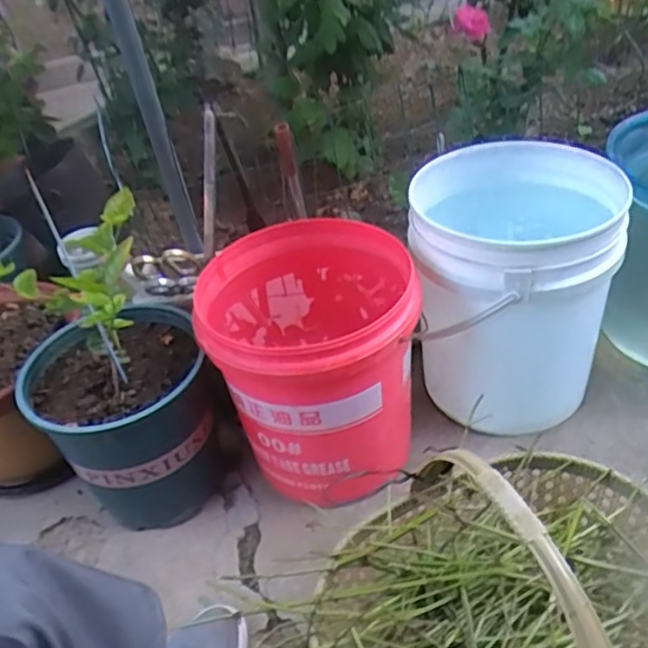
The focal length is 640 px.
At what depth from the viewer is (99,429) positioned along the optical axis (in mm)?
785

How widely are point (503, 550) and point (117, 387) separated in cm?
53.3

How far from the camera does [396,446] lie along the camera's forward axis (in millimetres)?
896

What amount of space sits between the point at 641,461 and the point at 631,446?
0.03 m

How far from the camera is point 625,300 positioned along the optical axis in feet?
3.28

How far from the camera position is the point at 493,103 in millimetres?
1093

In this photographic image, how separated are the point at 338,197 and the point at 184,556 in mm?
812

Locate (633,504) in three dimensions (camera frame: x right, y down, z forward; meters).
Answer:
(0.361, 0.210, 0.742)

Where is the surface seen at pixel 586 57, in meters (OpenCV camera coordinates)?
(0.416, -0.422, 1.010)

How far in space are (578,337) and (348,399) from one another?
35.0cm

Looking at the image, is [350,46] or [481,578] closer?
[481,578]

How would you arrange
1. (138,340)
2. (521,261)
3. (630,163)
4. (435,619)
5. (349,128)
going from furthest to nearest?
(349,128) → (630,163) → (138,340) → (521,261) → (435,619)

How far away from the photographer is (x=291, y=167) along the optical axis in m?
0.99

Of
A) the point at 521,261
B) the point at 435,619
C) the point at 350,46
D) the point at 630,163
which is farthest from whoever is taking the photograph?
the point at 350,46

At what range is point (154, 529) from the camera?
0.96 m

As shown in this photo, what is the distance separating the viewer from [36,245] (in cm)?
123.1

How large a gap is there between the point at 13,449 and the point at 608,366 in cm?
98.2

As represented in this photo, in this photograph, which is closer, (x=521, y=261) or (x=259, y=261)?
(x=521, y=261)

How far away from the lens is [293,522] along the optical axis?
957 mm

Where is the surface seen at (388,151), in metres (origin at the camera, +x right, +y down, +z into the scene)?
(0.150, -0.399, 1.477)

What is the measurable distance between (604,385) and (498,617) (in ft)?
1.73

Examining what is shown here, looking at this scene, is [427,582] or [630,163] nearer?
[427,582]

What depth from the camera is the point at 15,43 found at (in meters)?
1.35
